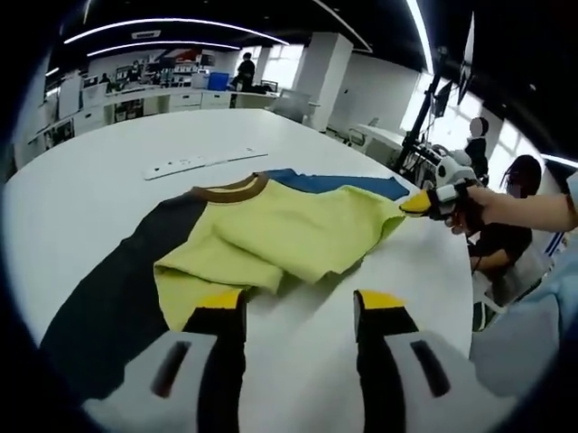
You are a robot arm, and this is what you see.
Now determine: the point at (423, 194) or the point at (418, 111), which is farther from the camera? the point at (418, 111)
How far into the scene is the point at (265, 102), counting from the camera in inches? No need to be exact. approximately 97 inches
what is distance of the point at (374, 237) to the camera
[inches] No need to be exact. approximately 10 inches
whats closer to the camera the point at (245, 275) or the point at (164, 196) the point at (245, 275)
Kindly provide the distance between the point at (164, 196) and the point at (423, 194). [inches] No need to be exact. approximately 15 inches
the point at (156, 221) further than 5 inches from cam yes
